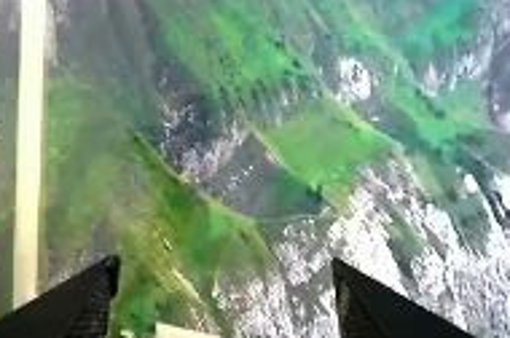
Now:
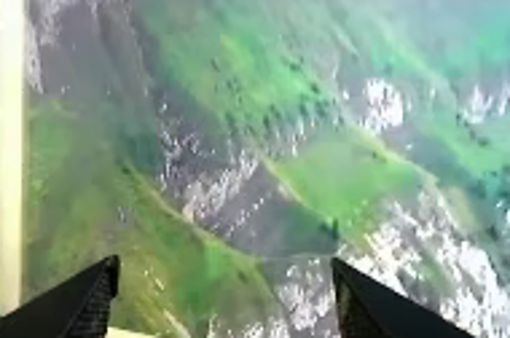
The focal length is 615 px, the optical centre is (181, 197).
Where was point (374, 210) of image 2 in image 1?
[349, 175]
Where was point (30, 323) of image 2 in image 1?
on the gripper
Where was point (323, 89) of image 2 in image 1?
[303, 65]
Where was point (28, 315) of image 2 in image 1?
on the gripper
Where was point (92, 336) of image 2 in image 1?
on the gripper
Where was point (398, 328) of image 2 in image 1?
on the gripper
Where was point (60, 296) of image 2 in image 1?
on the gripper
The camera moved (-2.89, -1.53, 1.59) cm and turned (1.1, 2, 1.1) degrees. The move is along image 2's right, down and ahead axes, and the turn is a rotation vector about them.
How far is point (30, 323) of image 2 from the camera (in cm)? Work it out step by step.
In image 1: it moves with the camera, so can't triangulate
Depth ≈ 12.7 cm
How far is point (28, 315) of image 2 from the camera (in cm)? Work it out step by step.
In image 1: it moves with the camera, so can't triangulate
Depth ≈ 13.1 cm
